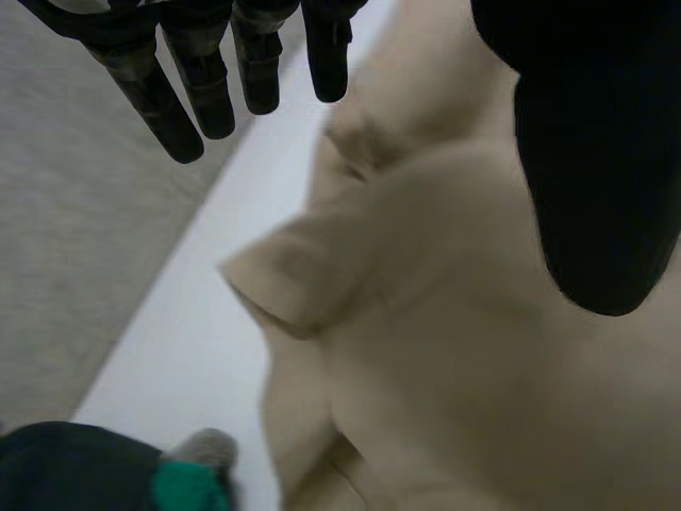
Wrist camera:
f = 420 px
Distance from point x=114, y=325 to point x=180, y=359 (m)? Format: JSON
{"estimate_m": 0.218}
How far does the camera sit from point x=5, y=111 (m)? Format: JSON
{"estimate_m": 0.485}
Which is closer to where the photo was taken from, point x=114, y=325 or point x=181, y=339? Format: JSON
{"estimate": "point x=181, y=339"}
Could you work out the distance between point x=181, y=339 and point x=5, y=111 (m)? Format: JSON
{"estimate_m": 0.344}
